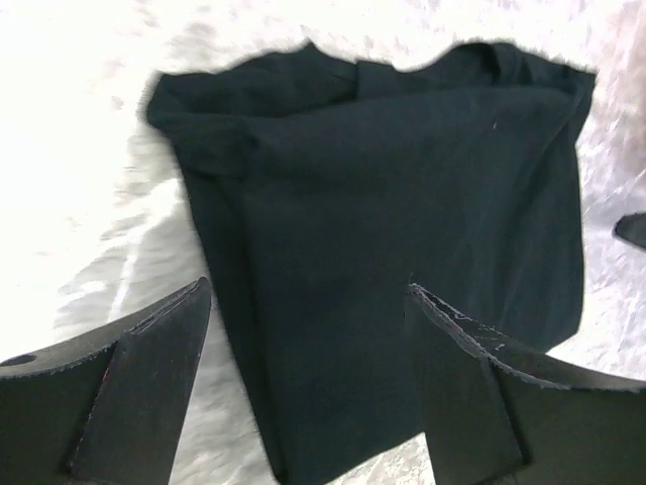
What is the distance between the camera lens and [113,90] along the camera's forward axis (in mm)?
184

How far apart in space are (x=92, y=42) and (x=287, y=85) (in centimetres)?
9.1

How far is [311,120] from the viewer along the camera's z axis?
7.57 inches

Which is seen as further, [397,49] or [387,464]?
[387,464]

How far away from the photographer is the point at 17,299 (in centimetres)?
17.4

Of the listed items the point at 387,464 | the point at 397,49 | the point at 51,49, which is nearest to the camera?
the point at 51,49

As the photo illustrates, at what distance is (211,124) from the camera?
0.573 ft

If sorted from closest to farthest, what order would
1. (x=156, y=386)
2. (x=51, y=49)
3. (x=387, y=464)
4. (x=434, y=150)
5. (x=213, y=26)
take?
(x=156, y=386) < (x=51, y=49) < (x=213, y=26) < (x=434, y=150) < (x=387, y=464)

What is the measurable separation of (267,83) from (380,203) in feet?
0.293

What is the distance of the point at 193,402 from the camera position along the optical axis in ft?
0.705

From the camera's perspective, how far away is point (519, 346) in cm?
8.8

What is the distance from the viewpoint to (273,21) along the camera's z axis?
21.7 cm

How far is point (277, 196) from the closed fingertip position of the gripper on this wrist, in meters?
0.067

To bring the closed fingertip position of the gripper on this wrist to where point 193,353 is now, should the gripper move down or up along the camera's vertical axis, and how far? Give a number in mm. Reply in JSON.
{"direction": "down", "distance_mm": 18}

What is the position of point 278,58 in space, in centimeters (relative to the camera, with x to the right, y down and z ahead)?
(-2.3, -9.8, 20.6)

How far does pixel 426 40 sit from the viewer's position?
0.877ft

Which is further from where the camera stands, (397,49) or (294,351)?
(397,49)

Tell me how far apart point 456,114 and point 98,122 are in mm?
189

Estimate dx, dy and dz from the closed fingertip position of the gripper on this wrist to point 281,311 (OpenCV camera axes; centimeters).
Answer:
(-1.6, 1.8, 6.3)

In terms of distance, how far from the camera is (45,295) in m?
0.179

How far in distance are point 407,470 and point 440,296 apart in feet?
0.463

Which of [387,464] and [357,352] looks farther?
[387,464]

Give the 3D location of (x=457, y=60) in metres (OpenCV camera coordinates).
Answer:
(0.095, -0.129, 0.273)

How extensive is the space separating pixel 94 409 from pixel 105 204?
0.136m

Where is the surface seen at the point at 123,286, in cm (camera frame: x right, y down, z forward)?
(-9.8, 2.0, 19.4)

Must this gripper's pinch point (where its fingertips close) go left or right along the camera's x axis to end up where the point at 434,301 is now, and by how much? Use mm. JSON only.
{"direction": "right", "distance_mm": 41}

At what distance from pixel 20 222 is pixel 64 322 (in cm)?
4.9
